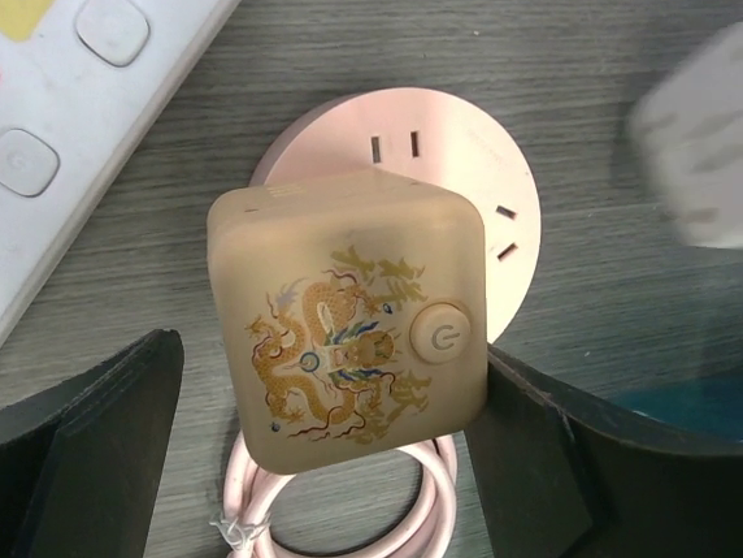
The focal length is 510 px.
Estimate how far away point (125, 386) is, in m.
0.104
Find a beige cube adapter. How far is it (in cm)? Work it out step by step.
Pixel: (348, 277)
Endpoints: (225, 339), (485, 287)
Span in the image = √((485 − 225)² + (339 − 287)²) = 265 px
Physical span ≈ 5.3 cm
Depth = focal length × physical span ÷ span in the image = 510 × 5.3 ÷ 265 = 10.2 cm
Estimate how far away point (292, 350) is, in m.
0.098
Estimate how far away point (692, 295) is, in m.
0.239
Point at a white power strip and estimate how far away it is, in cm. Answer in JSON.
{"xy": [46, 68], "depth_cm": 12.7}
